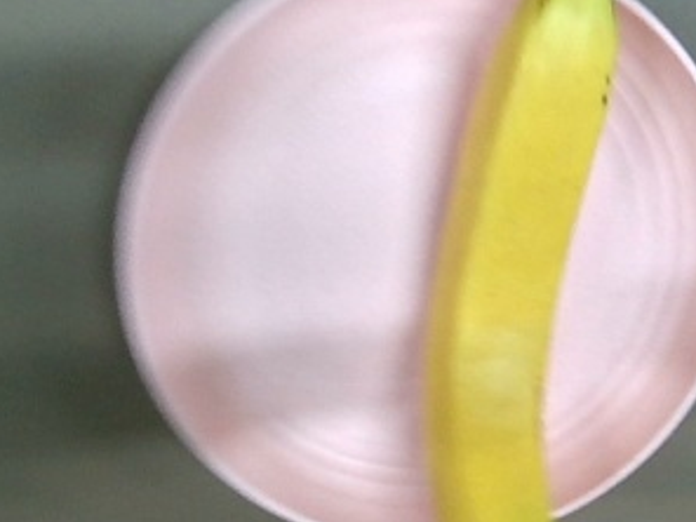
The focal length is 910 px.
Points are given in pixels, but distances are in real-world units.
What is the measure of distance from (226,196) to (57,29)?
7.0cm

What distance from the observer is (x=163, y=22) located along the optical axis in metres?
0.284

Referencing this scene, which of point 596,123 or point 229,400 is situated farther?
point 229,400

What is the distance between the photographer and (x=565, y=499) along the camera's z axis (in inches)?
12.13

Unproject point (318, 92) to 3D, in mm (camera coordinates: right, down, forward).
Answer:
(-8, -52, 283)

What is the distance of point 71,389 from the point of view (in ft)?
1.022

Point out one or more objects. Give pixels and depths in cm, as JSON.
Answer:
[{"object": "banana", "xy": [509, 309], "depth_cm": 28.9}, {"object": "pink plate", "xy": [276, 241], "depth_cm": 29.4}]

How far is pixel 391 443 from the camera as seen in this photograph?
12.39 inches

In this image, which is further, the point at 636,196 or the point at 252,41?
the point at 636,196

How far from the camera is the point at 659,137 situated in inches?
11.27

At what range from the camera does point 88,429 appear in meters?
0.315

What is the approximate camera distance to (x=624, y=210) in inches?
11.68

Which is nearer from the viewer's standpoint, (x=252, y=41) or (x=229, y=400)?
(x=252, y=41)

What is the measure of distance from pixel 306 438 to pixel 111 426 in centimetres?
6.6

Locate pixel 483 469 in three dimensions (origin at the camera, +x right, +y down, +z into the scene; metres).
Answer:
(0.045, 0.068, 0.295)

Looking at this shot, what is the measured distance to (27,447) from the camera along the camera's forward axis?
0.315 metres

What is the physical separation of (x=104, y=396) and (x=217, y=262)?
0.063 metres

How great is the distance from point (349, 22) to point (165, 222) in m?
0.082
